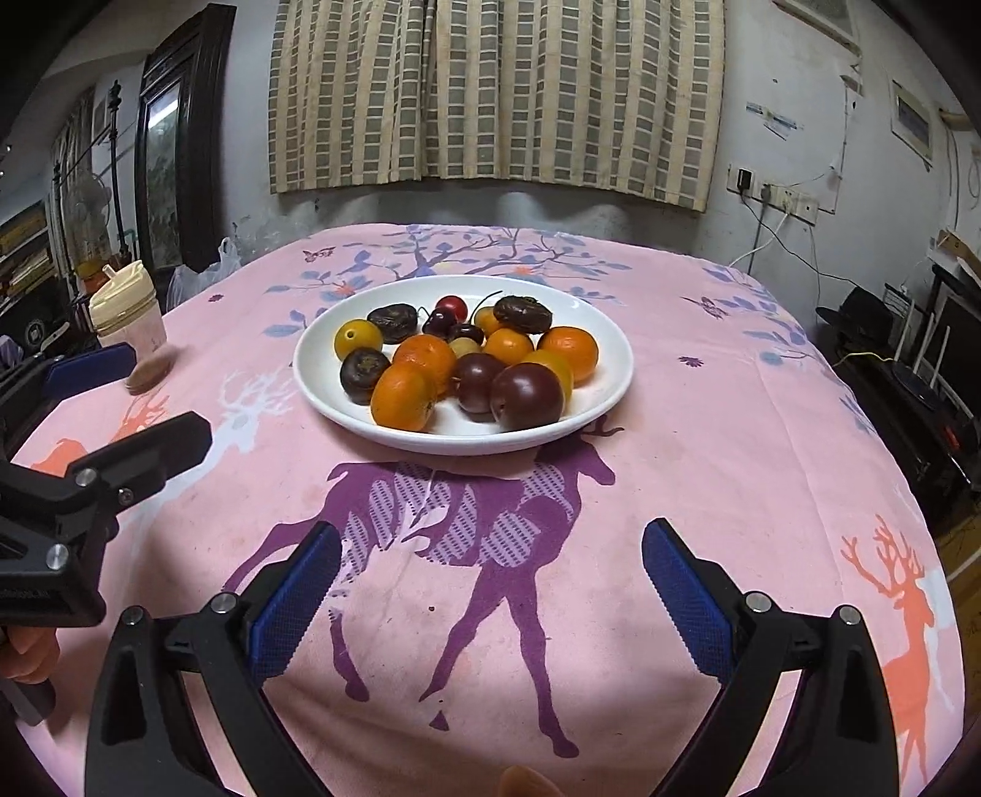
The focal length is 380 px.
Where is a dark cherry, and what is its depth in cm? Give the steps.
Position in the image: (475, 372)
Endpoints: (464, 410), (484, 353)
Size in pixels = √((484 - 464)² + (410 - 353)²) = 60 px
Physical size ≈ 3.7 cm
Distance = focal length × physical size / size in pixels = 380 × 3.7 / 60 = 23.4 cm
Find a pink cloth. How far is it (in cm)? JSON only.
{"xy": [468, 645], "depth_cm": 13.7}
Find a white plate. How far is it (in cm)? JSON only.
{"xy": [465, 441], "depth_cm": 18.1}
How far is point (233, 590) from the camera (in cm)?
13.9
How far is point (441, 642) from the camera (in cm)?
13.7
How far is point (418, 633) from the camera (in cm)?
14.0
